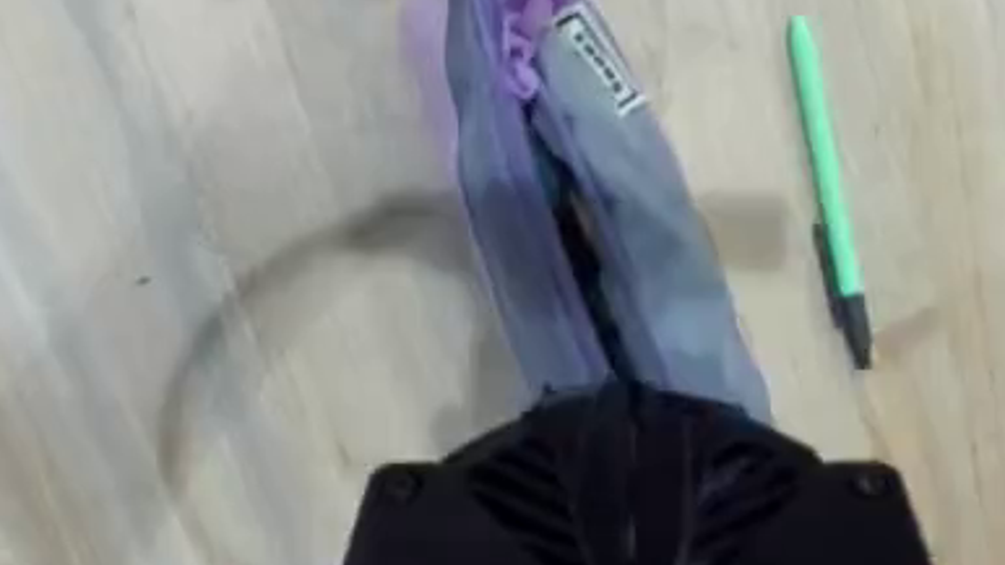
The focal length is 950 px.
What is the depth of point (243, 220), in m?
0.36
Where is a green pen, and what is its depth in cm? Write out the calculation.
Position in the image: (837, 251)
Endpoints: (792, 20), (859, 367)
Size in pixels = sqrt((859 - 792)^2 + (367 - 20)^2) = 353 px
True size: about 14.4 cm
Distance from the camera = focal length * true size / size in pixels = 950 * 14.4 / 353 = 38.8 cm
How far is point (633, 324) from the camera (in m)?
0.30
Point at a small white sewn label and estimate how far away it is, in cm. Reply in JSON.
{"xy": [576, 29], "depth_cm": 30.3}
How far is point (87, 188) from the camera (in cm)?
34.8
